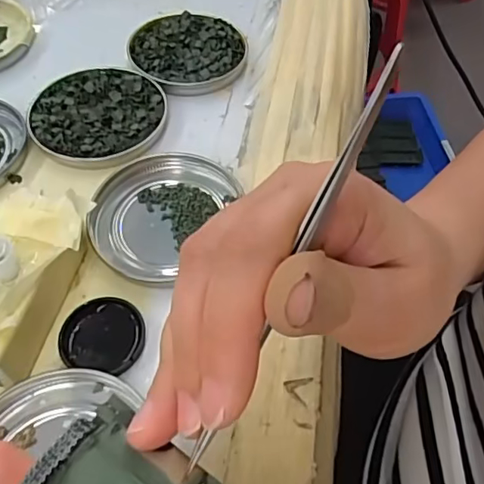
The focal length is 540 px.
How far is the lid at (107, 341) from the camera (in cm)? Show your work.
Opposite edges: (58, 336), (145, 336)
Actual span ≈ 3.9 cm
Apparent span = 145 − 58 = 87 px
Depth = focal length × actual span / apparent span = 540 × 3.9 / 87 = 24.2 cm
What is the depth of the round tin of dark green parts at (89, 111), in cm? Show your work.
Opposite edges: (27, 117), (167, 117)
Actual span ≈ 8.4 cm
Apparent span = 167 − 27 = 140 px
Depth = focal length × actual span / apparent span = 540 × 8.4 / 140 = 32.4 cm
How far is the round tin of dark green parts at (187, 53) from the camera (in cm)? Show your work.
Opposite edges: (127, 53), (247, 53)
Actual span ≈ 8.2 cm
Apparent span = 247 − 127 = 120 px
Depth = focal length × actual span / apparent span = 540 × 8.2 / 120 = 36.9 cm
